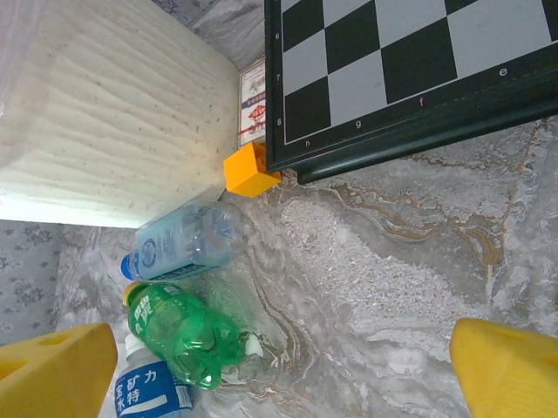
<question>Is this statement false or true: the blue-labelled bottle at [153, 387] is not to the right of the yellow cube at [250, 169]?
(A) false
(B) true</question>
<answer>(B) true</answer>
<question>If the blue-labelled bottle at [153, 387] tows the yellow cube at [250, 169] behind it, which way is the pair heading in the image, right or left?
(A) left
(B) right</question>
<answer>(A) left</answer>
